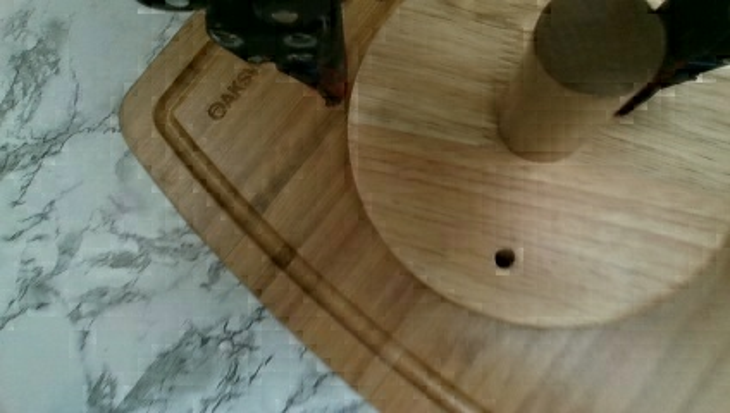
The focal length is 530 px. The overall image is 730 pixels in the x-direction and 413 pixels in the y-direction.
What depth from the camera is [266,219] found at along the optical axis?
0.223 m

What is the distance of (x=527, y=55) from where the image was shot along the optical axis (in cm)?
14.0

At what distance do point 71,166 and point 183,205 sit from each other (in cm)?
7.5

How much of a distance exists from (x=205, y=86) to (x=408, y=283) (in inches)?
4.91

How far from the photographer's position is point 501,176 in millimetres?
191

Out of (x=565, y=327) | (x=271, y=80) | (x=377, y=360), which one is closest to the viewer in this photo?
(x=565, y=327)

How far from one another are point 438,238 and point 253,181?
0.279ft

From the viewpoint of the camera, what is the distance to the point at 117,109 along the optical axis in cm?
26.2

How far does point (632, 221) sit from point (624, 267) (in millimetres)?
16

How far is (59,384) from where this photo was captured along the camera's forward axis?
0.789ft

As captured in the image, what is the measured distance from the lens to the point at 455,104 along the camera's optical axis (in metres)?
0.198

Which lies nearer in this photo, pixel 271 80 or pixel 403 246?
pixel 403 246

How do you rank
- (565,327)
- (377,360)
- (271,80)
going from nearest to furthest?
(565,327) → (377,360) → (271,80)

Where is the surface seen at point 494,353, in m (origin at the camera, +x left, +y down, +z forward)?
(-0.046, 0.058, 0.203)

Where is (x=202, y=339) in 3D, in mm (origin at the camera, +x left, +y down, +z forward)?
(75, 61, 235)

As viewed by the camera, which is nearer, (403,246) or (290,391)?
(403,246)

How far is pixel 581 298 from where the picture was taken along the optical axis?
7.18 inches

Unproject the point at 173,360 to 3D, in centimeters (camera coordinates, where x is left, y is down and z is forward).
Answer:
(8.8, 7.0, 23.5)

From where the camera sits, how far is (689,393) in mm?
193

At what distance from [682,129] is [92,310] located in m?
0.256

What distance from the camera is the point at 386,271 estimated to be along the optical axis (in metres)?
0.213

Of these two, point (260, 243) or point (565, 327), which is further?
point (260, 243)

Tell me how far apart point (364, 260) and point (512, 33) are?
0.343 ft
